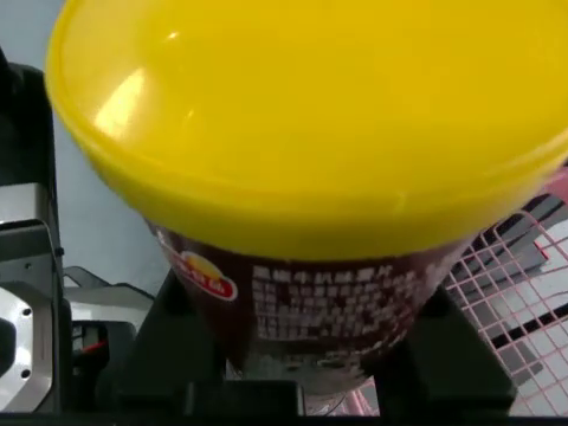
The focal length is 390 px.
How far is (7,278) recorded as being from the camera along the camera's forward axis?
1.293 ft

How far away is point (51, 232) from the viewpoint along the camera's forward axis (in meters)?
0.415

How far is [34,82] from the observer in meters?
0.490

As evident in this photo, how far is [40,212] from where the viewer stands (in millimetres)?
415

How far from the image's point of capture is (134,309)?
0.768 metres

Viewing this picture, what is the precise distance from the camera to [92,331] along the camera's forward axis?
75.9 centimetres

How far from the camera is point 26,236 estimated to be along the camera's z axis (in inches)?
15.92

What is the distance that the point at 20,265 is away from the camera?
0.406 meters

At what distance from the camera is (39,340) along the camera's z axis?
0.347 m
